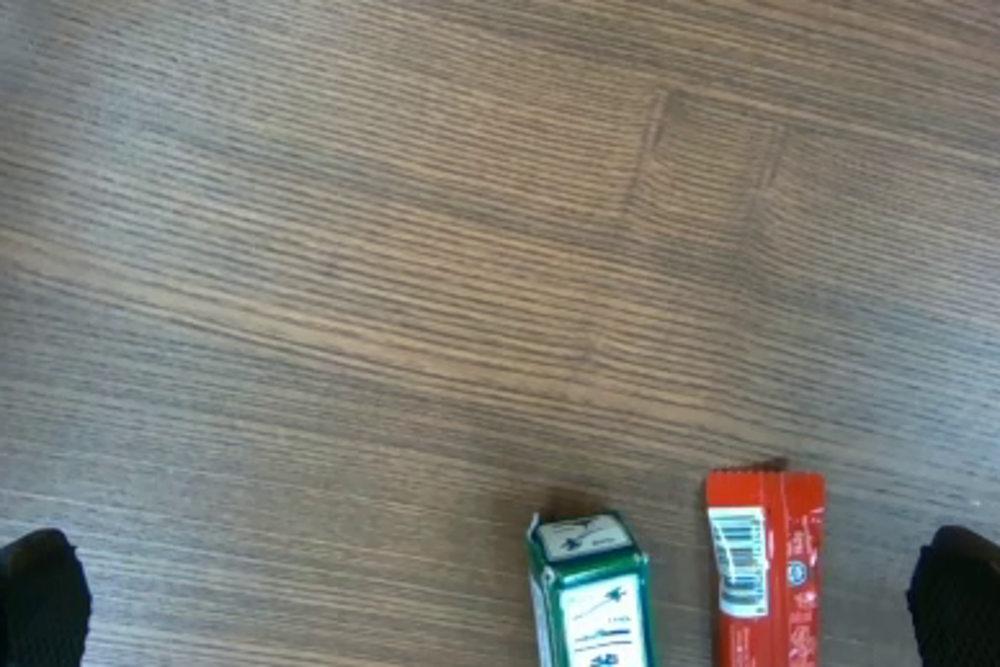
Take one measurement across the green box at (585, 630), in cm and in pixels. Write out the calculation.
Actual span ≈ 3.1 cm
Opposite edges: (538, 635), (651, 624)
Span in pixels = √((651 − 538)² + (635 − 624)²) = 114 px
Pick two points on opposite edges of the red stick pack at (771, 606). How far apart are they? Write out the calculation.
Actual span ≈ 3.0 cm
Opposite edges: (720, 606), (818, 606)
Span in pixels = 818 − 720 = 98 px
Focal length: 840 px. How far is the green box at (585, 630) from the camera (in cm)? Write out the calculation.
Depth = focal length × actual span ÷ span in pixels = 840 × 3.1 ÷ 114 = 22.8 cm
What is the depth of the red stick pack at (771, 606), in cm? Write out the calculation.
Depth = focal length × actual span ÷ span in pixels = 840 × 3.0 ÷ 98 = 25.7 cm
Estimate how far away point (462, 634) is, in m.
0.249
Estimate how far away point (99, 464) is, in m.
0.232
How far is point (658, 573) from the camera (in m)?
0.253
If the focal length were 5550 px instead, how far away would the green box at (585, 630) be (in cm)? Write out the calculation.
Depth = focal length × actual span ÷ span in pixels = 5550 × 3.1 ÷ 114 = 150.9 cm
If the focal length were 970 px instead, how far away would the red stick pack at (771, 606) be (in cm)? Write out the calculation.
Depth = focal length × actual span ÷ span in pixels = 970 × 3.0 ÷ 98 = 29.7 cm
